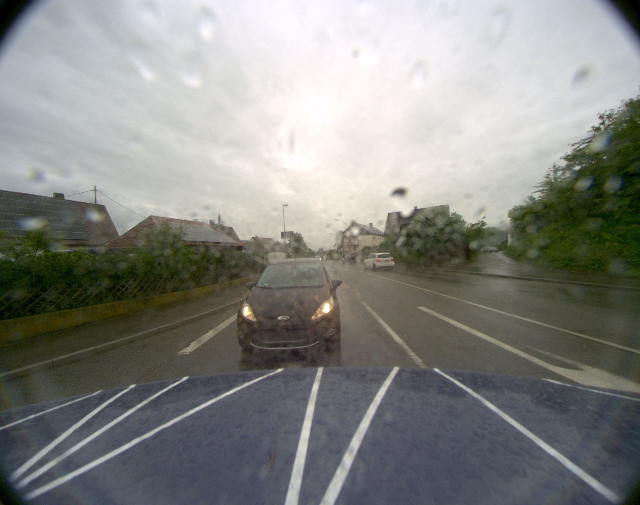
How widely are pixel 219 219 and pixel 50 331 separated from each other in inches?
1687

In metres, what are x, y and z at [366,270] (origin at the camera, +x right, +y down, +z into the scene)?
(4.31, 1.47, 21.67)

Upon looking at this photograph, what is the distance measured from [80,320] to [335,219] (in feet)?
163

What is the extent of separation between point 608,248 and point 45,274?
19876mm

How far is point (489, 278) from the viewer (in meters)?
12.4

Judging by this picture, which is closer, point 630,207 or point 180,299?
point 180,299

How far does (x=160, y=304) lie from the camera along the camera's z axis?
22.9 feet

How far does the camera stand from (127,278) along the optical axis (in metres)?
6.25

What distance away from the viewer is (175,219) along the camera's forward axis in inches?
762

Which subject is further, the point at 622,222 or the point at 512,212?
the point at 512,212

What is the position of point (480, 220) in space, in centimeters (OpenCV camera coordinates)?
(2745, -594, 3870)

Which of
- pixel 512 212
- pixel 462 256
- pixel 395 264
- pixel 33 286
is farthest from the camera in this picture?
pixel 512 212

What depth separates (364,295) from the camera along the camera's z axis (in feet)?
29.1

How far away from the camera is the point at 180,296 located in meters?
7.61

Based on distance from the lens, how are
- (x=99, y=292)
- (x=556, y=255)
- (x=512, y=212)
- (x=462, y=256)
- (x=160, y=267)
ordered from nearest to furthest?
1. (x=99, y=292)
2. (x=160, y=267)
3. (x=556, y=255)
4. (x=462, y=256)
5. (x=512, y=212)

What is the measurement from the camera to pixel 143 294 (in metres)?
6.66

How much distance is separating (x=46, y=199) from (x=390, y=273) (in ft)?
107

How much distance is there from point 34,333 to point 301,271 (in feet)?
18.7

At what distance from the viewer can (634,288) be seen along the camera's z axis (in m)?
7.65

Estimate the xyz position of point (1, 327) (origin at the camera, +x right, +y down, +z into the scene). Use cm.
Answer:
(-647, 147, 454)

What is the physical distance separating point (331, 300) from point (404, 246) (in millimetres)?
23148

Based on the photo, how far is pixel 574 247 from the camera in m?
12.7

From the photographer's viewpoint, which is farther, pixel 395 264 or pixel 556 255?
pixel 395 264
